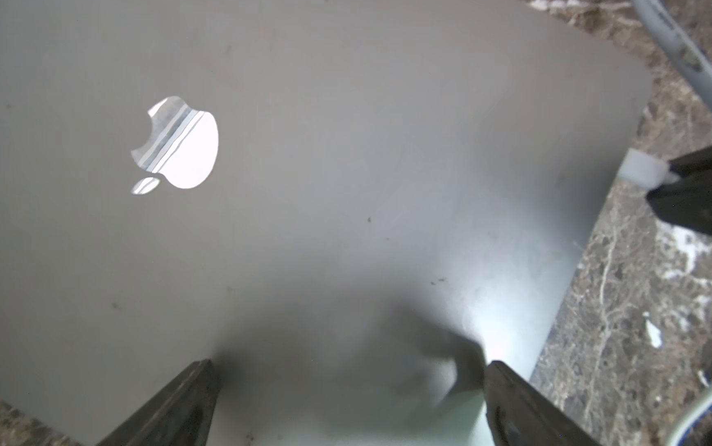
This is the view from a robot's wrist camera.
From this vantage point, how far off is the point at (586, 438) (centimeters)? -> 6.5 centimeters
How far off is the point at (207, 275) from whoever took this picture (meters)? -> 0.102 meters
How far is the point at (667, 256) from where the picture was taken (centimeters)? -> 13.8 centimeters
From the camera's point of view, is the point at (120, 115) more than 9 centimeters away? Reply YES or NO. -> YES
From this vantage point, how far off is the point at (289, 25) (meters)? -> 0.113 meters
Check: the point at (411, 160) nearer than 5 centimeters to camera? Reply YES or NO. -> NO
